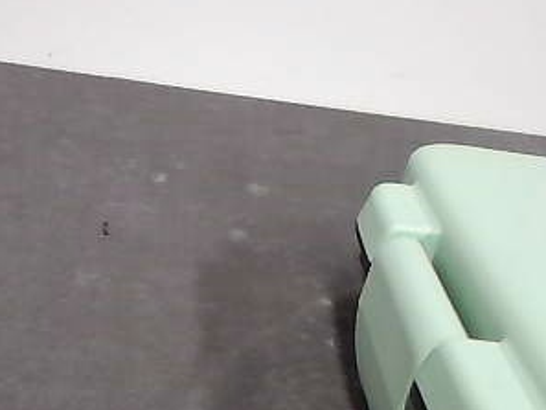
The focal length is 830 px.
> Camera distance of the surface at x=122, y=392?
336 millimetres
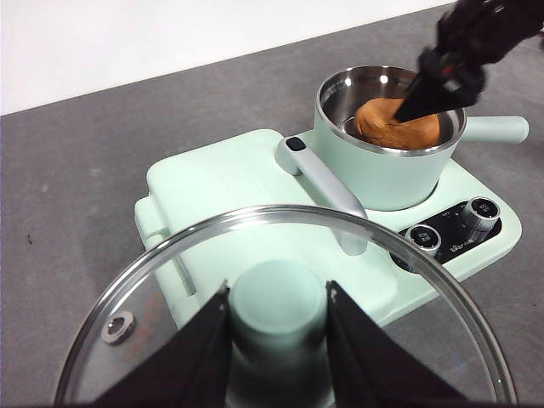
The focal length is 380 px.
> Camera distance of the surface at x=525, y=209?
507 millimetres
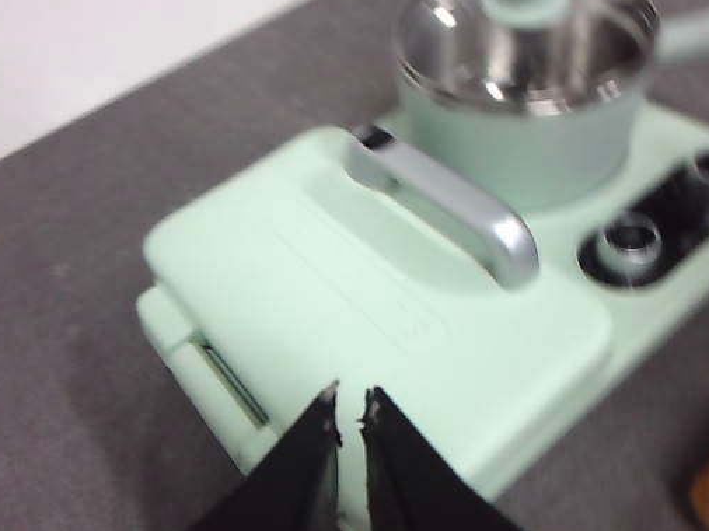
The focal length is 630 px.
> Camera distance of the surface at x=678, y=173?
411 millimetres
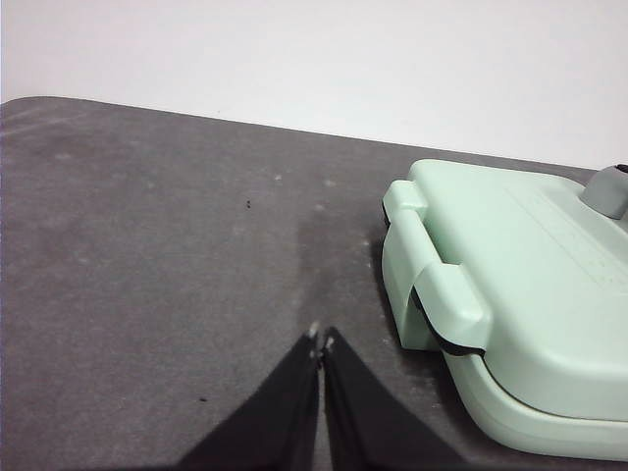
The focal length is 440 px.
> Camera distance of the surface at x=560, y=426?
213 millimetres
